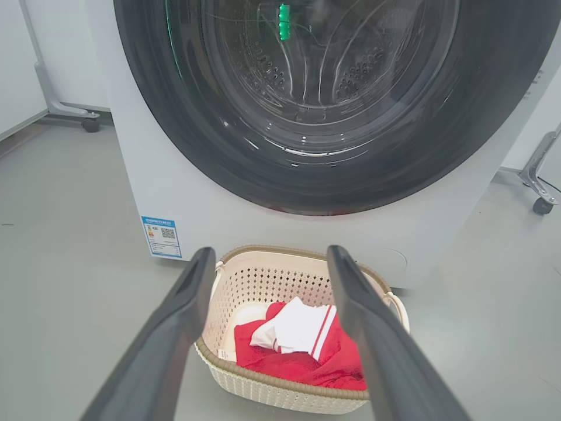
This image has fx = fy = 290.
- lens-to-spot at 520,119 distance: 375 millimetres
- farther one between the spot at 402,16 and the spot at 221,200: the spot at 221,200
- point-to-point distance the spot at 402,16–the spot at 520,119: 201 millimetres
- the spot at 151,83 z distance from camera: 350 millimetres
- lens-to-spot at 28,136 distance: 873 millimetres
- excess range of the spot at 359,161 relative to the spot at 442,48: 73 millimetres
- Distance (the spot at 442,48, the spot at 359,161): 157 millimetres
